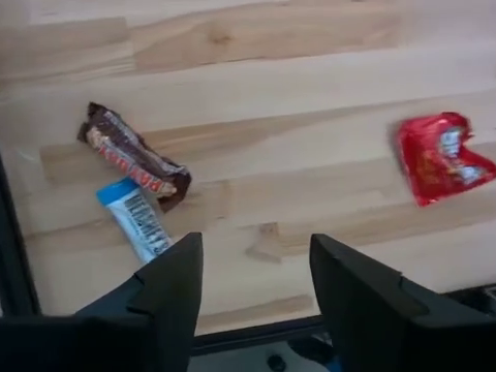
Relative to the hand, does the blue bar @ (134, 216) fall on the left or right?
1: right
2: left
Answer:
2
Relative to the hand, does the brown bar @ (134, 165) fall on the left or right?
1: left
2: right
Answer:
1
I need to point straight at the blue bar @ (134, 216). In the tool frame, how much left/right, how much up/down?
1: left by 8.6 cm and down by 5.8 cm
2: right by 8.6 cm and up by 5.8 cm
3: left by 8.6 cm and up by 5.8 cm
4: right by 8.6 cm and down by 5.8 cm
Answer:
1
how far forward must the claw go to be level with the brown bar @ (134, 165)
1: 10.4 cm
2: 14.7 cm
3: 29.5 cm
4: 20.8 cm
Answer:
2
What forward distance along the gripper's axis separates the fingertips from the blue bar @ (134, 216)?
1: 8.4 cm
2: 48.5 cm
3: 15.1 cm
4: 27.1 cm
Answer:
3
